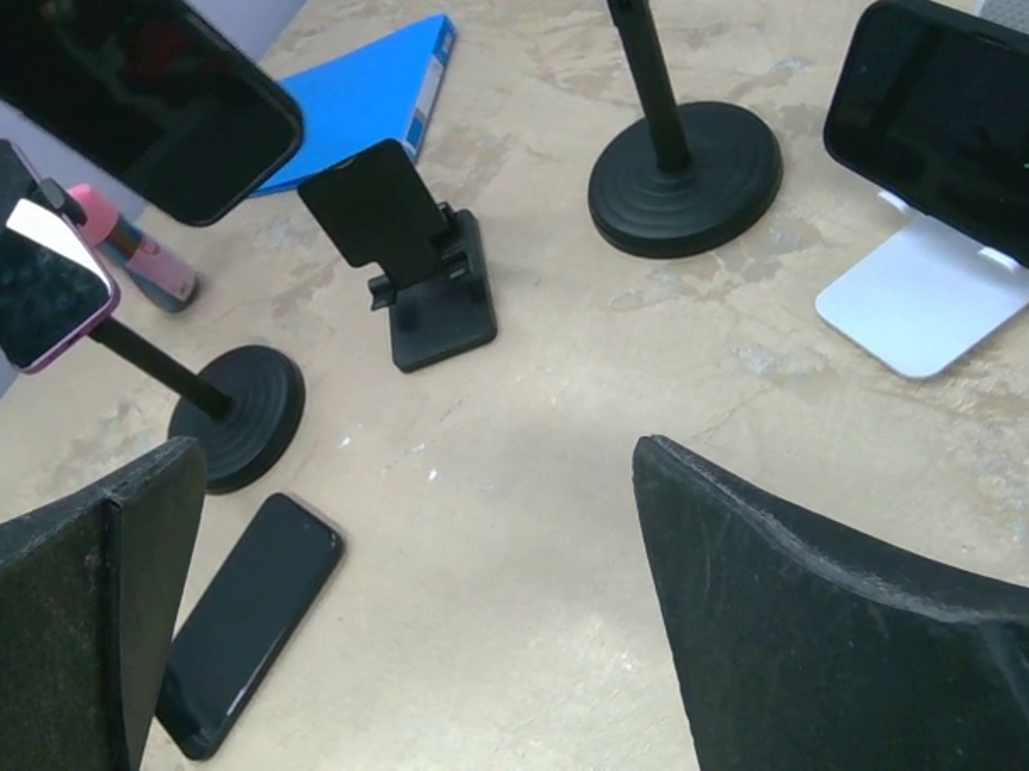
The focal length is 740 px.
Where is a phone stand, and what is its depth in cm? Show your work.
Pixel: (379, 214)
Edges: (358, 154), (467, 348)
Span in the image = sqrt((467 - 358)^2 + (348 - 154)^2) = 223 px
Real span: about 13.4 cm
Depth = focal length * real span / span in the image = 740 * 13.4 / 223 = 44.5 cm
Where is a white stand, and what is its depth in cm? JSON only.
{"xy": [934, 287], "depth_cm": 34.2}
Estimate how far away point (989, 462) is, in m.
0.303
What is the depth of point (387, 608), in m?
0.399
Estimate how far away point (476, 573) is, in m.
0.386
